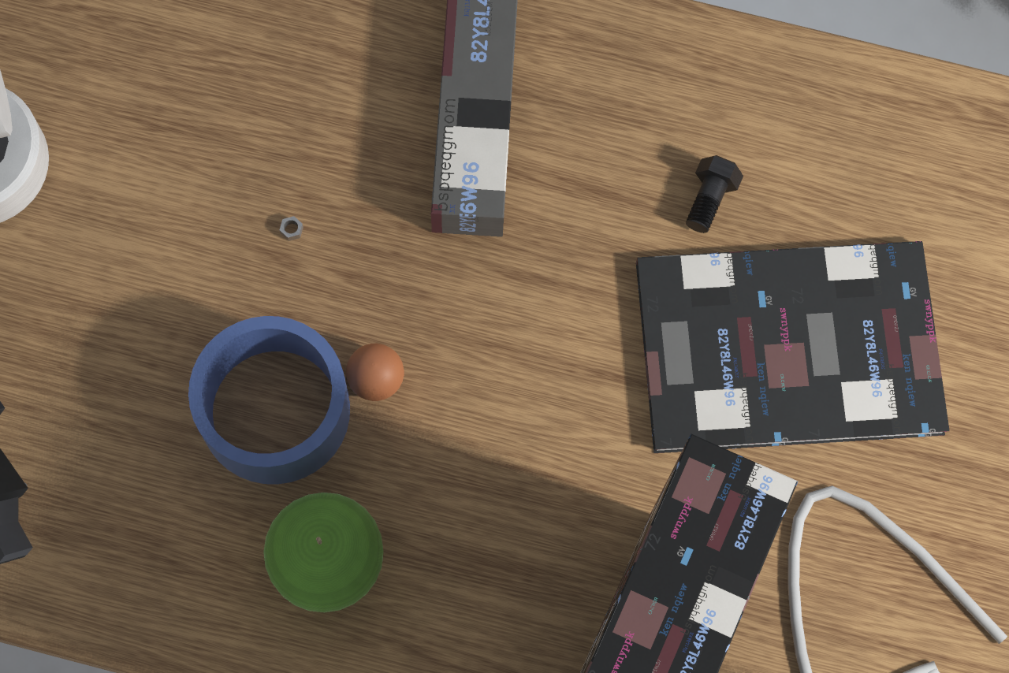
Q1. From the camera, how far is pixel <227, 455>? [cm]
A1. 105.4

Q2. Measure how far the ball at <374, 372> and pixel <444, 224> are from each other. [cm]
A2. 11.0

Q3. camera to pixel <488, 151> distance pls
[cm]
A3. 112.5

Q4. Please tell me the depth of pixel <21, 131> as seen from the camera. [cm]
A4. 112.3

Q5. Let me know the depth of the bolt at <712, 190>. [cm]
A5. 113.7

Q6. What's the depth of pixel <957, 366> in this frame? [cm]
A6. 112.9

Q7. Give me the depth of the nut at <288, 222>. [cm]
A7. 114.3

